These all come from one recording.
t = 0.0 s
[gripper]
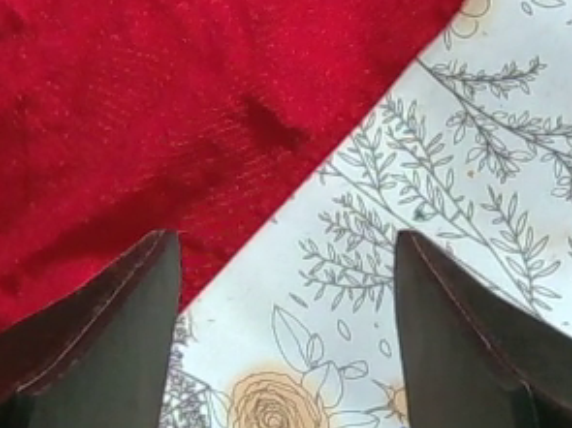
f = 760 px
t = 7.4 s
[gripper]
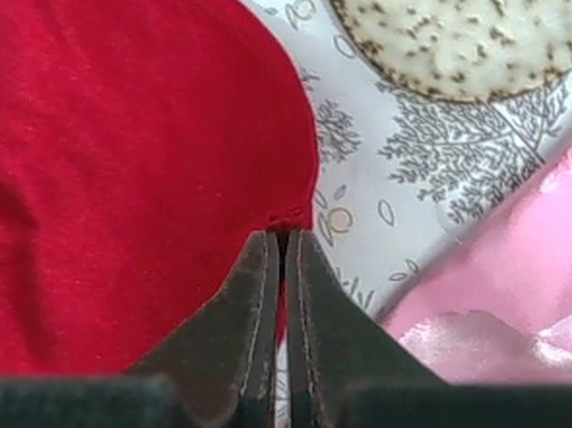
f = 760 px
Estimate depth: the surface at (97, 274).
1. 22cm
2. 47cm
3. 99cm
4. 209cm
1
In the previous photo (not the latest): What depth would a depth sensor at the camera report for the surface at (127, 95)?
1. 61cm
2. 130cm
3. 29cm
3
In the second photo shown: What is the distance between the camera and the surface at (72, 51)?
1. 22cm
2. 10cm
1
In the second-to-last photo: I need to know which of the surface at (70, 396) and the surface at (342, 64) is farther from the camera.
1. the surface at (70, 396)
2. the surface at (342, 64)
2
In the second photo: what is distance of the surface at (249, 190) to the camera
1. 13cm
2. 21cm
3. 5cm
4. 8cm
2
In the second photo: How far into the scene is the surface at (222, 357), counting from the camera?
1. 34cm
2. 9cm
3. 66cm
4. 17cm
2
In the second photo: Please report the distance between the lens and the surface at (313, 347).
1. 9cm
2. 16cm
1
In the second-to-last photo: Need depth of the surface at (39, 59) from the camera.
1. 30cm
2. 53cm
1
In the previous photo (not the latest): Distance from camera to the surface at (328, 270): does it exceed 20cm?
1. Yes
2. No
1
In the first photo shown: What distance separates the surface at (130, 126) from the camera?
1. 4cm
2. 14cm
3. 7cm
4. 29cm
4
